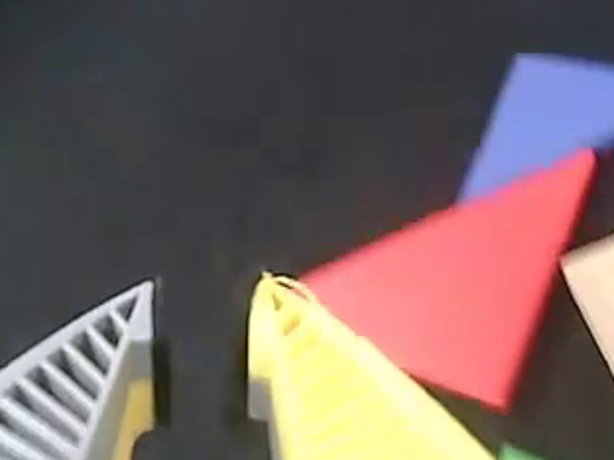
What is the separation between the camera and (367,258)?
232mm

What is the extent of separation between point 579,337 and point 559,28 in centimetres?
8.7

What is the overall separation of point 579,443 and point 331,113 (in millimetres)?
110

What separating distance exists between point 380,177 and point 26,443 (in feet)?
0.540

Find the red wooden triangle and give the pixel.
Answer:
(465, 286)

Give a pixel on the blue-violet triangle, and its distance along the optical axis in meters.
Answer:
(571, 113), 0.230 meters

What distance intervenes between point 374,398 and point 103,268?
0.170m

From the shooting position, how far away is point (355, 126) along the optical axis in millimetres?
258

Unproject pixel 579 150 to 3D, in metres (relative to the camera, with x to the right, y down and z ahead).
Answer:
(0.066, -0.020, 0.227)

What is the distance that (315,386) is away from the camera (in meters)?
0.111

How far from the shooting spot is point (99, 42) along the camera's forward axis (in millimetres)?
304

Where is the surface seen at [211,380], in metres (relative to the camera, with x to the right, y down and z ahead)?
(-0.025, 0.040, 0.239)

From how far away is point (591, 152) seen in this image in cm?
22.6

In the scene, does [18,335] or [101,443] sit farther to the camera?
[18,335]

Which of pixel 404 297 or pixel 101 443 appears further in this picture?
pixel 404 297

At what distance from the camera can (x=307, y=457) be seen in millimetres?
97

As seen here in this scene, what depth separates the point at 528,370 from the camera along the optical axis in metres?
0.217

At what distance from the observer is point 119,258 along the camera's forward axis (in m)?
0.264
